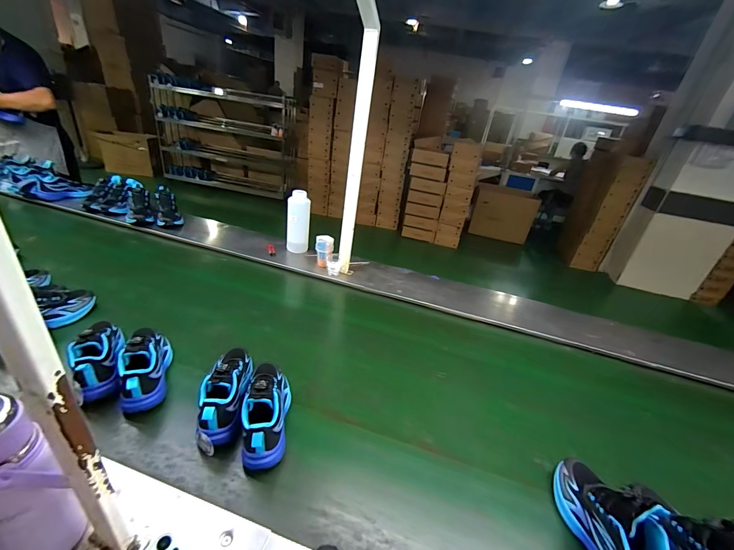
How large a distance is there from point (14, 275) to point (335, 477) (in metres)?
0.552

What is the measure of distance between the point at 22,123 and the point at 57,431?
2.430 m

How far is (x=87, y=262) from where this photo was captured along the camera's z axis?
119.9 centimetres

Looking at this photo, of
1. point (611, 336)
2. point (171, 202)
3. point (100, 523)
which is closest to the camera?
point (100, 523)

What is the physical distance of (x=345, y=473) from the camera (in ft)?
1.963

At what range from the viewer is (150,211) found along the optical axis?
1.442 m

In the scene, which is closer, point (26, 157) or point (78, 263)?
point (78, 263)

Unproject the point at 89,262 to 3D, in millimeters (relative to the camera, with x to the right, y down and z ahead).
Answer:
(-1042, -47, 1202)

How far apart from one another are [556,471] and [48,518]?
2.700ft

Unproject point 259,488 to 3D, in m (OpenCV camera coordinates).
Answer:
(-0.191, 0.380, 0.571)

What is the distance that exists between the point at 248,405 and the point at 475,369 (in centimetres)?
84.8

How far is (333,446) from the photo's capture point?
629mm

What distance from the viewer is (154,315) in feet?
3.140

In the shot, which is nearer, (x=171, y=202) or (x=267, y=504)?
(x=267, y=504)

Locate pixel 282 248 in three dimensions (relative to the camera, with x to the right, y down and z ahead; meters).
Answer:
(-0.367, -0.116, 1.393)

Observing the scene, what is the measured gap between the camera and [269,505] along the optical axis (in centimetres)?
54.5

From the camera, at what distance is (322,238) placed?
1.314 metres

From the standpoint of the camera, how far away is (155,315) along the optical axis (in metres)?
0.957

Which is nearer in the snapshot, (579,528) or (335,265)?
(579,528)

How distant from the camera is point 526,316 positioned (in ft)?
4.436

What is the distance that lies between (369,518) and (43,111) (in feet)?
8.203

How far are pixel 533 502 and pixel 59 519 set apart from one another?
0.765 metres

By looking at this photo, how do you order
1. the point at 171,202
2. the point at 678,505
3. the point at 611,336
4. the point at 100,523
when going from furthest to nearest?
the point at 171,202
the point at 611,336
the point at 678,505
the point at 100,523
